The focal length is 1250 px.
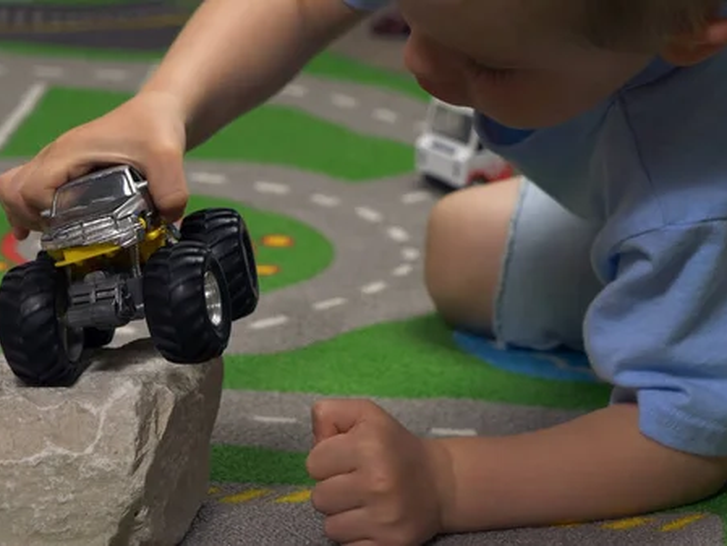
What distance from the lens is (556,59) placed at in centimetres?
53

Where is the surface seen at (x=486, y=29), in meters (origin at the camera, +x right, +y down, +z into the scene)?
(0.05, -0.10, 0.51)

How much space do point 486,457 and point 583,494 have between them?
0.05 metres

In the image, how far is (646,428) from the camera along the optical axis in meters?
0.64

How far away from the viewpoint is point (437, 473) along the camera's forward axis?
622mm

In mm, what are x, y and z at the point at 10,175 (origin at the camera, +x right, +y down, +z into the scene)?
(-176, -48, 618)

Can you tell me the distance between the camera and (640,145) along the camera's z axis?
648mm

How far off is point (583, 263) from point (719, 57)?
25 cm

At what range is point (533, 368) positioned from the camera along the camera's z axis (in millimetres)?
832

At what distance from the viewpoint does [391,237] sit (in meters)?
1.04

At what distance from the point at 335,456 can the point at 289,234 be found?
1.44 ft

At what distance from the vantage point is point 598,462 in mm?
637

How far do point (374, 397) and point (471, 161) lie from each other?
42 centimetres

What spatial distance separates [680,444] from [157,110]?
0.32 meters

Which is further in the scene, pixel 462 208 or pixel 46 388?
pixel 462 208

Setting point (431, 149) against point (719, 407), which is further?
point (431, 149)

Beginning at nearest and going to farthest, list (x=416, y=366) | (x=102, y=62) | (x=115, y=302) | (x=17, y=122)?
1. (x=115, y=302)
2. (x=416, y=366)
3. (x=17, y=122)
4. (x=102, y=62)

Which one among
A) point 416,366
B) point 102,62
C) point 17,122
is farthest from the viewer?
point 102,62

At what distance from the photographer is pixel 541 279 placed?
87cm

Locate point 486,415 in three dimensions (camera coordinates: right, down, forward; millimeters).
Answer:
(74, 86, 750)

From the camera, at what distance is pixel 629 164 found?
65cm

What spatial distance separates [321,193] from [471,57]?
1.95 ft

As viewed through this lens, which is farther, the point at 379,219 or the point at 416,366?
the point at 379,219
